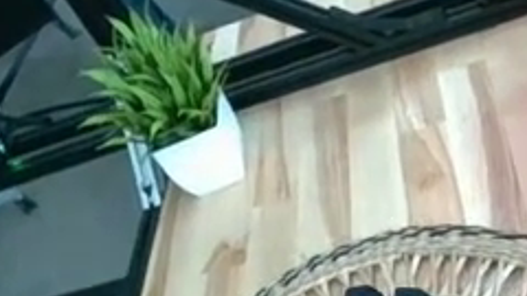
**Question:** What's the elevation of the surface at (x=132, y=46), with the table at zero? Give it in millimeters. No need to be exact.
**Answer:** About 147 millimeters

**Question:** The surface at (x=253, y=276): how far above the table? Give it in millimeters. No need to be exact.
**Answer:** About 0 millimeters

